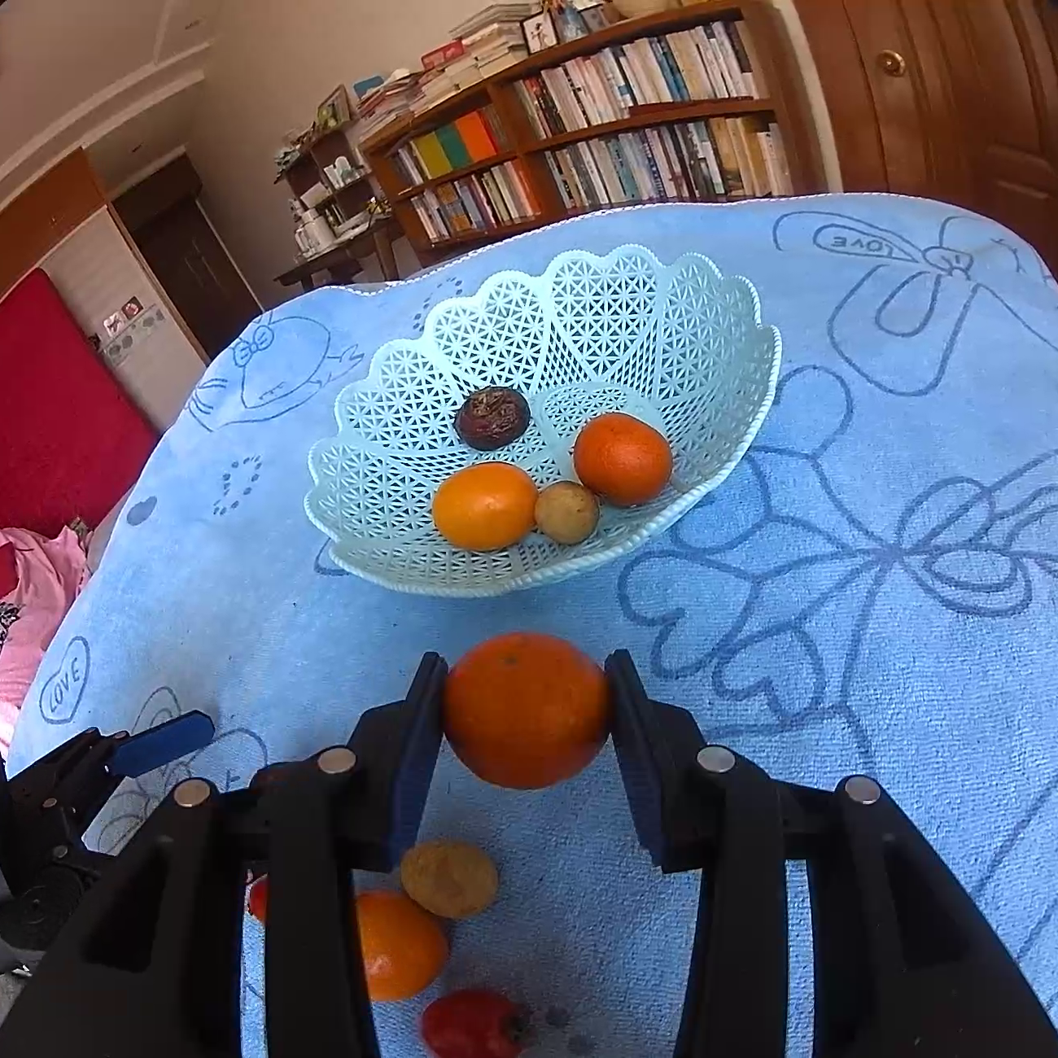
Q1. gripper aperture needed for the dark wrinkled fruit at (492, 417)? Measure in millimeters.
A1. 39 mm

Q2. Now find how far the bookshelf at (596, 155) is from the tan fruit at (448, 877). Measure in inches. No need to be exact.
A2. 61 in

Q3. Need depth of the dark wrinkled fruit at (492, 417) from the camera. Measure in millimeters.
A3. 245 mm

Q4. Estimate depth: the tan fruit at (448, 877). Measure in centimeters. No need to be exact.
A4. 12 cm

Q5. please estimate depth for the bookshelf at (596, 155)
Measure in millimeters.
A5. 1112 mm

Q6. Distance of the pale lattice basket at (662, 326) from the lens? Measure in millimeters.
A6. 236 mm

